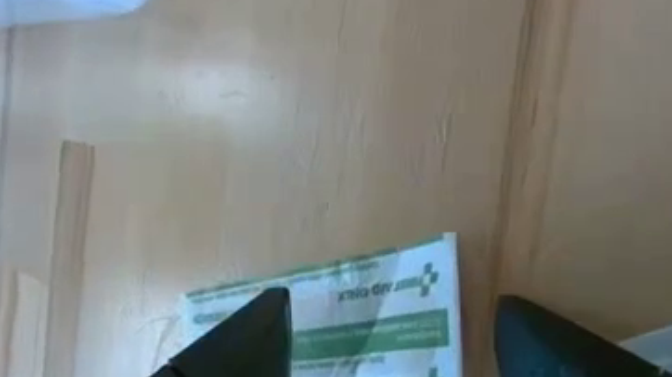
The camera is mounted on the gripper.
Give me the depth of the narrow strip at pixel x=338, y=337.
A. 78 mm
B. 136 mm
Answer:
B
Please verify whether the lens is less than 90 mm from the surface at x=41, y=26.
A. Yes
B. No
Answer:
B
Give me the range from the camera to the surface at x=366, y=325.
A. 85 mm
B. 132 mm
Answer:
B
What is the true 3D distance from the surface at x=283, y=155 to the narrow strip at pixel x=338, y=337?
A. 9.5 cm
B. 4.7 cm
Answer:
B
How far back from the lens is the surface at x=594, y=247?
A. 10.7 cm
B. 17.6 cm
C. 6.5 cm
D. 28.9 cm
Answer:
A
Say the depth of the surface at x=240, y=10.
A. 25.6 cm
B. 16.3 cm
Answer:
B
